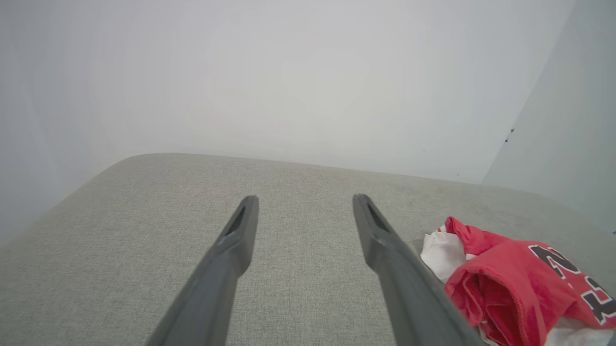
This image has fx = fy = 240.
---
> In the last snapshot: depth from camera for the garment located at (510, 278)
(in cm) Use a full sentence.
The image puts the garment located at (510, 278) at a depth of 19.8 cm.
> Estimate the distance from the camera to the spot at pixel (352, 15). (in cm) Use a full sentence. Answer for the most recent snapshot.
The distance from the camera to the spot at pixel (352, 15) is 54.1 cm.
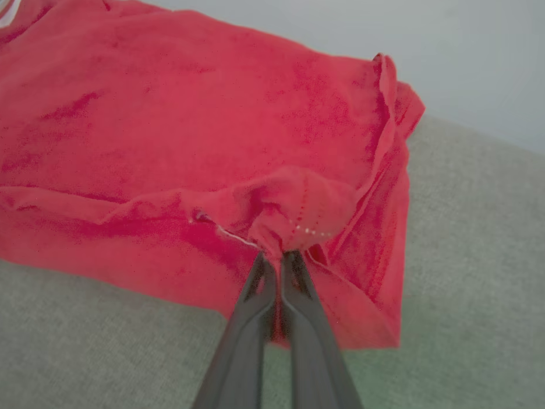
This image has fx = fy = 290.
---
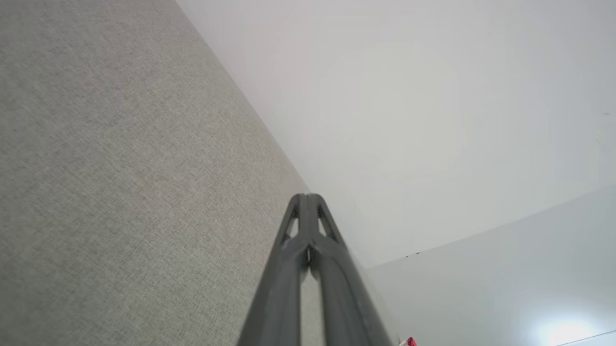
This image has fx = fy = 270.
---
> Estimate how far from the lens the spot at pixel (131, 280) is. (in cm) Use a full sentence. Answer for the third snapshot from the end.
The distance between the lens and the spot at pixel (131, 280) is 22.8 cm.
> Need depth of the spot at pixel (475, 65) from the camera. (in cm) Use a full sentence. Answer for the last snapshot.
In camera coordinates, the spot at pixel (475, 65) has a depth of 52.6 cm.
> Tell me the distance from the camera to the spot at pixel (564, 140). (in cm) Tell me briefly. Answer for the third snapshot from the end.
The spot at pixel (564, 140) sits 76.3 cm from the camera.
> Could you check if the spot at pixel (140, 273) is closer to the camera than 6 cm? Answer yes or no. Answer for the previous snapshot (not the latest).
No
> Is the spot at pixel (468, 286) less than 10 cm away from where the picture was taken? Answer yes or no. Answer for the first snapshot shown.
No
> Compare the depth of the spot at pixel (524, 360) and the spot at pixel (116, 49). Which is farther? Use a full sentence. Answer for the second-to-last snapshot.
Between the spot at pixel (524, 360) and the spot at pixel (116, 49), the more distant from the lens is the spot at pixel (116, 49).
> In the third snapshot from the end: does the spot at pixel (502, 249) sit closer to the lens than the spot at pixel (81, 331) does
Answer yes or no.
No
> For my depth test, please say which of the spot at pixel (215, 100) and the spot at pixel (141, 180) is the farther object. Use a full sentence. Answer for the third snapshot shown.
Of the two, the spot at pixel (215, 100) and the spot at pixel (141, 180), the farther is the spot at pixel (215, 100).
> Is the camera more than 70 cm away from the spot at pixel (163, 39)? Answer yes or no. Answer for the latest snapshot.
No
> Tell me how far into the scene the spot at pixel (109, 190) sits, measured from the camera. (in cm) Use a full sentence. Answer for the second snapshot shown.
From the lens, the spot at pixel (109, 190) is about 18.3 cm away.
